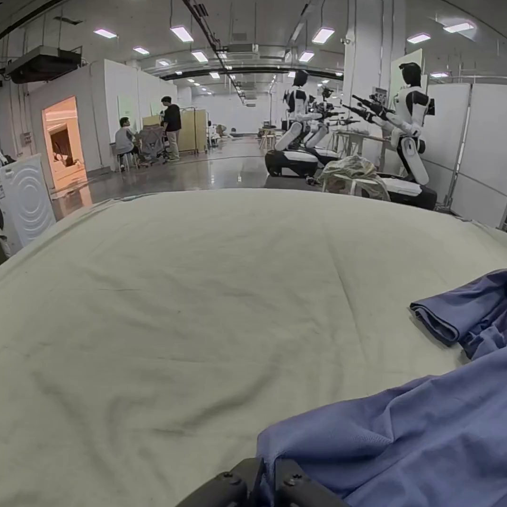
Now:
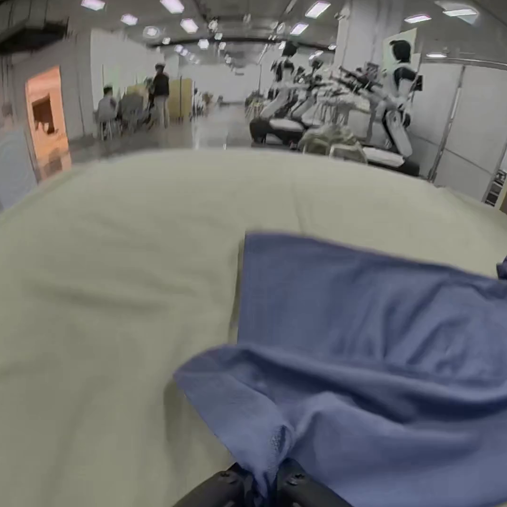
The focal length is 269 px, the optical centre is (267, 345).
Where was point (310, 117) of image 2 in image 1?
[324, 147]
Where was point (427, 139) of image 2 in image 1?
[440, 164]
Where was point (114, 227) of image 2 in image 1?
[128, 298]
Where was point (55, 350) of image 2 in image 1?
[69, 480]
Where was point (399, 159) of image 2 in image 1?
[417, 188]
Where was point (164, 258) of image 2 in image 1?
[190, 354]
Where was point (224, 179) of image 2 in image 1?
[250, 232]
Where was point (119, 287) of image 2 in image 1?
[139, 397]
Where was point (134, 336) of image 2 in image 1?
[164, 475]
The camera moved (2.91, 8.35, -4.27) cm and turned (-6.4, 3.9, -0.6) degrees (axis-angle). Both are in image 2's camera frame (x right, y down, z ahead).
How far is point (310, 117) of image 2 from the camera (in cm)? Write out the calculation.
Same point in image 1: (324, 147)
Lens distortion: too large to triangulate
Depth: about 367.8 cm
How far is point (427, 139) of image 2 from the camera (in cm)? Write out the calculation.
Same point in image 1: (440, 164)
Lens distortion: too large to triangulate
Depth: about 246.5 cm
